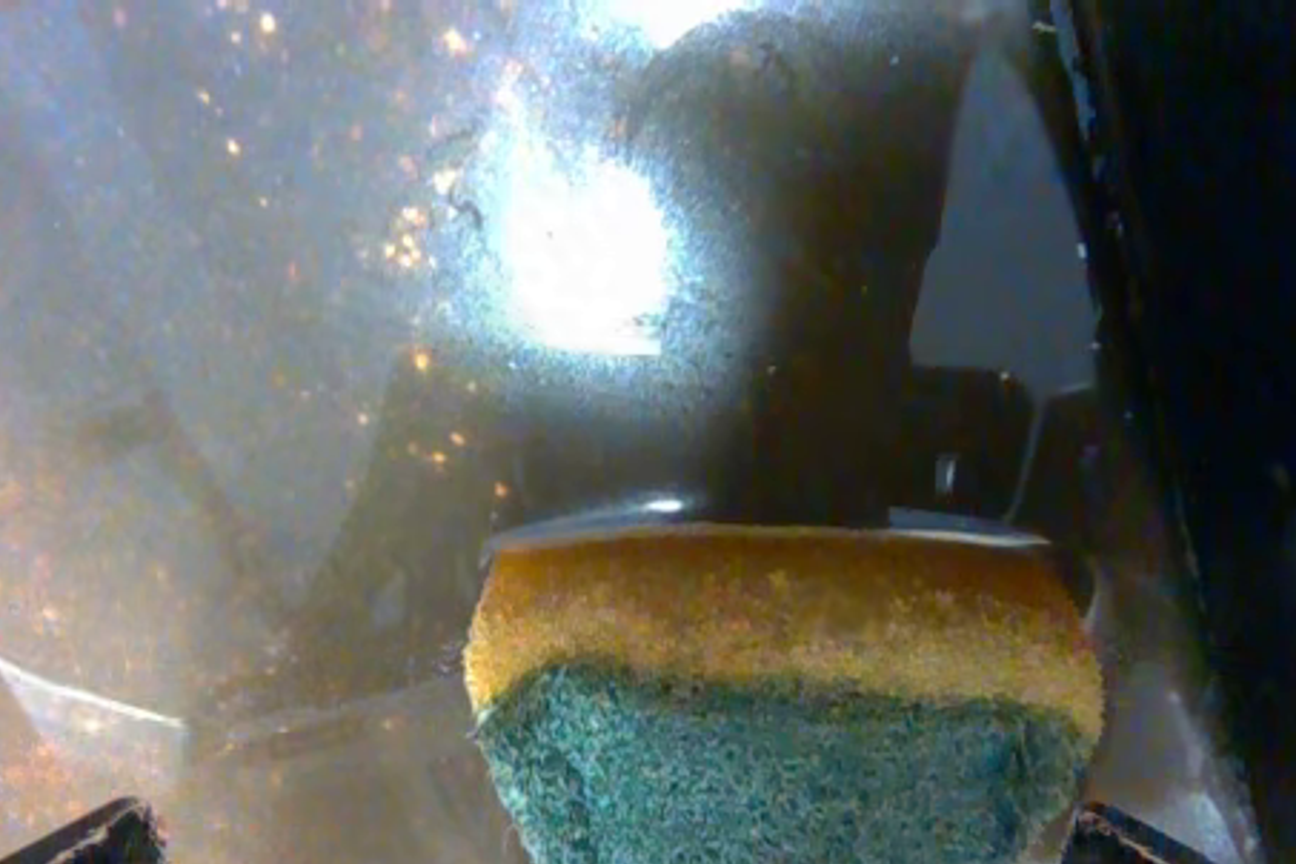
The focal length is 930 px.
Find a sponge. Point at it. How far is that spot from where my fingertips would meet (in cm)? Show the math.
Where the fingertips would meet: pixel (604, 852), depth ≈ 9.5 cm
Sponge: pixel (791, 705), depth ≈ 7.6 cm
Forward = object depth - fingertip depth = 7.6 - 9.5 = -1.9 cm
Right of the fingertips ≈ 1.5 cm
Down from the fingertips ≈ -1.9 cm
Total distance = √(forward² + right² + down²) = √((-1.9)² + 1.5² + (-1.9)²) = 3.1 cm
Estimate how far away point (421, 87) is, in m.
0.083
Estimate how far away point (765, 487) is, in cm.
9.2
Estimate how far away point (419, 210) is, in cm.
8.7
